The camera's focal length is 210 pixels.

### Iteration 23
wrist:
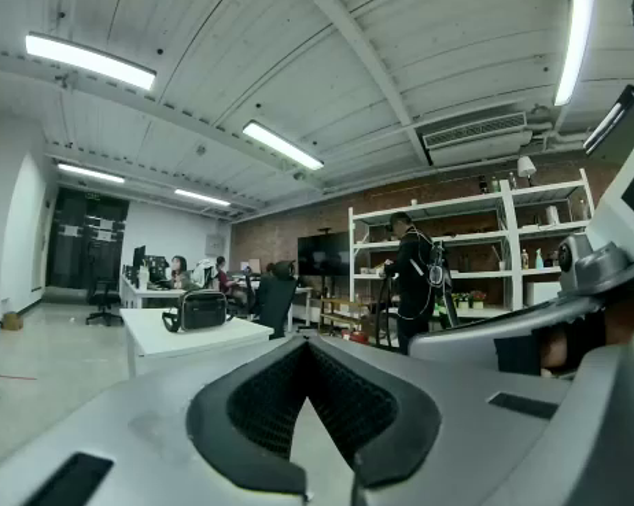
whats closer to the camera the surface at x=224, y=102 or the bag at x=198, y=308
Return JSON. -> {"value": "bag at x=198, y=308"}
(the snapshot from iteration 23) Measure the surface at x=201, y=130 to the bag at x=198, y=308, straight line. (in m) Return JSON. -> {"value_m": 2.29}

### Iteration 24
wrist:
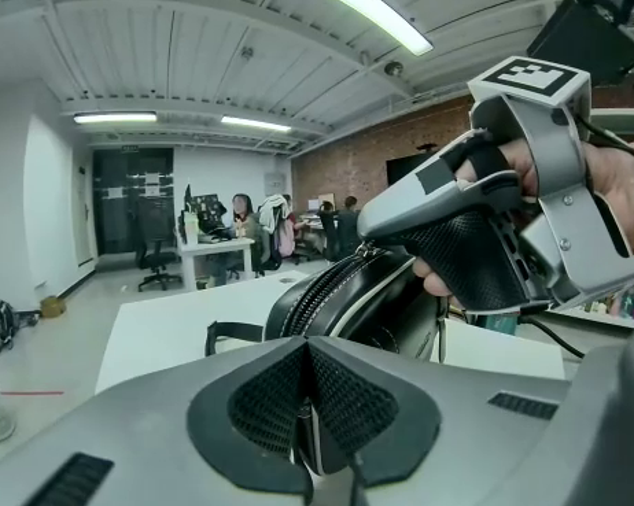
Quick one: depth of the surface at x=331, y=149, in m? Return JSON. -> {"value_m": 4.10}
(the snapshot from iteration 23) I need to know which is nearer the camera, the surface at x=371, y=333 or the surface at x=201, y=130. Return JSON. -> {"value": "surface at x=201, y=130"}
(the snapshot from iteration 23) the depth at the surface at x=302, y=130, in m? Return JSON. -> {"value_m": 2.43}
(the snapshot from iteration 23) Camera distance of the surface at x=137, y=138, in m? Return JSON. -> {"value_m": 2.18}
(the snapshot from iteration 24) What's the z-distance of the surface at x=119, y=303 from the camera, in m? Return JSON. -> {"value_m": 1.89}
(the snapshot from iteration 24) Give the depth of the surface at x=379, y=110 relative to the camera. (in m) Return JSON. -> {"value_m": 3.04}
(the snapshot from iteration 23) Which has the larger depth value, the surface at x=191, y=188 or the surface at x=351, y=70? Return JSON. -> {"value": "surface at x=191, y=188"}
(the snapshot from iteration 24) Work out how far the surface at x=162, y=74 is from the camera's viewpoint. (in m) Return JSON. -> {"value_m": 1.65}
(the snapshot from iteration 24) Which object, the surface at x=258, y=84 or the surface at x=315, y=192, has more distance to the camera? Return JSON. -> {"value": "surface at x=315, y=192"}
